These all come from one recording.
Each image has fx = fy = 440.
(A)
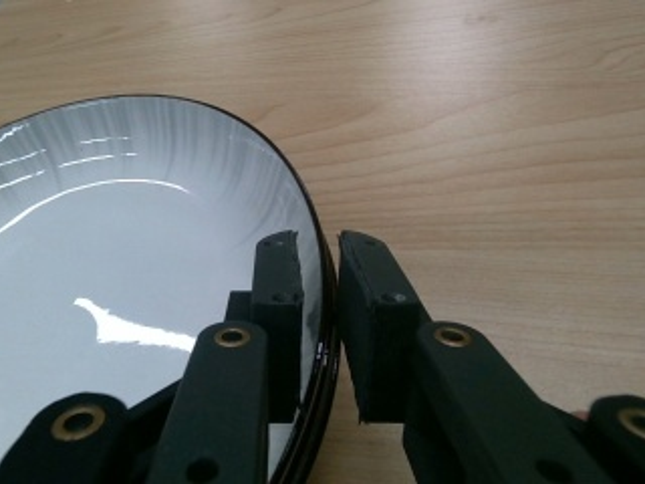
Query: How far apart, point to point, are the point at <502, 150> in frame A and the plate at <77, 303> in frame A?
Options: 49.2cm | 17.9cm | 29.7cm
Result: 17.9cm
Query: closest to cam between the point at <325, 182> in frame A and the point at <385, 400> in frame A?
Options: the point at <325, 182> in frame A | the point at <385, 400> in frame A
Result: the point at <385, 400> in frame A
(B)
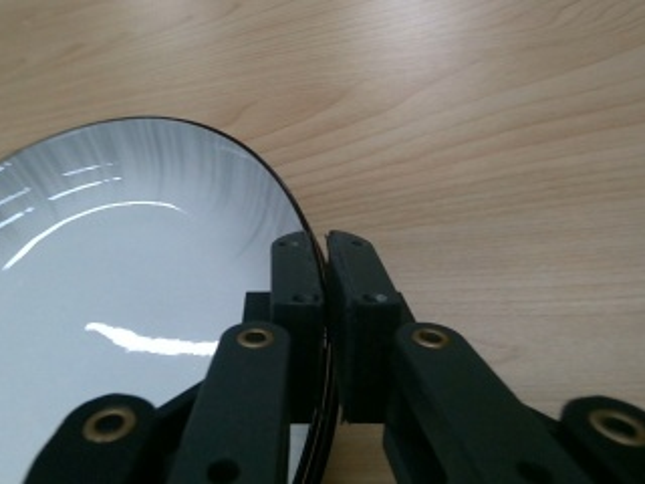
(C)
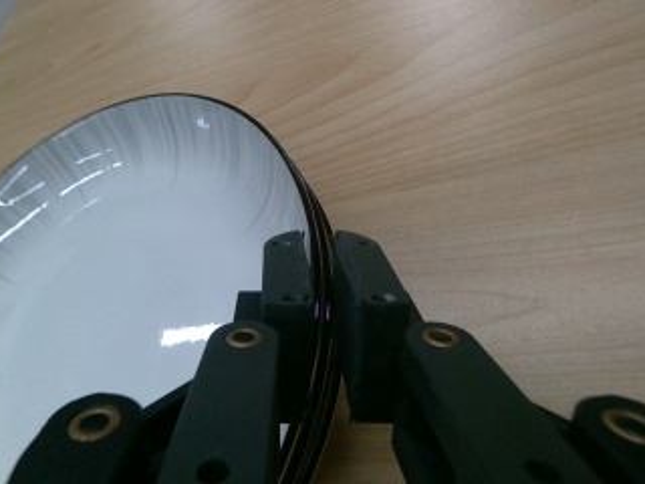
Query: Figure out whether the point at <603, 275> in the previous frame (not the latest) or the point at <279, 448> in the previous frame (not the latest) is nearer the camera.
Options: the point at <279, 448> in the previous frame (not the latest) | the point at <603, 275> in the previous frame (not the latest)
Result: the point at <279, 448> in the previous frame (not the latest)
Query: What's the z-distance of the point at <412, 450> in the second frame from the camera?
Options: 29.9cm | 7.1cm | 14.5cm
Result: 7.1cm
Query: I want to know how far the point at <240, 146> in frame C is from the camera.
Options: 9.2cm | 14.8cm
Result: 14.8cm
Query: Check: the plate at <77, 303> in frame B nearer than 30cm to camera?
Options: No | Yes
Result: Yes
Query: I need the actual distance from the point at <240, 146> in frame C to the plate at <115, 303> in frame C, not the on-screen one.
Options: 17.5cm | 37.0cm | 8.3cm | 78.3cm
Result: 8.3cm
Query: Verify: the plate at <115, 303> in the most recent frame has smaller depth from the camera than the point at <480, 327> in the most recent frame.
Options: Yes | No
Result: No
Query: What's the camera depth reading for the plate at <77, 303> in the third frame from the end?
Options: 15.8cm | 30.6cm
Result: 15.8cm
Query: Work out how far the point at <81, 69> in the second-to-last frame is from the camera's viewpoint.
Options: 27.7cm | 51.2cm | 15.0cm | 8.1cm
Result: 27.7cm
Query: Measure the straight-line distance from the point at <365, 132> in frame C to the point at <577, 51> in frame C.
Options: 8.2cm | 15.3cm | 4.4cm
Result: 8.2cm
